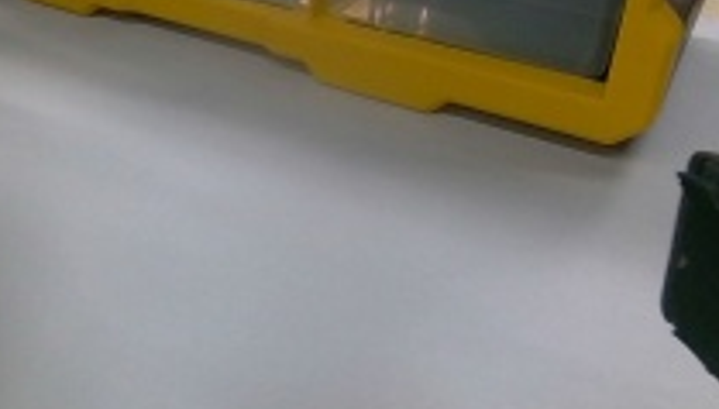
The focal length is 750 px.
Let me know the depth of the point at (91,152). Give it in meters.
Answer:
0.263
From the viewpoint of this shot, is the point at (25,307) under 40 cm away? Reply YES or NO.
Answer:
YES
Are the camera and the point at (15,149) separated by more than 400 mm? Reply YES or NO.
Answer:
NO
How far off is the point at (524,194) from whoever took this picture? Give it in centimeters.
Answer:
26.1
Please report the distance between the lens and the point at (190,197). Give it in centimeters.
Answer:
24.5
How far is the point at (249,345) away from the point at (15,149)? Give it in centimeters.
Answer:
13.0
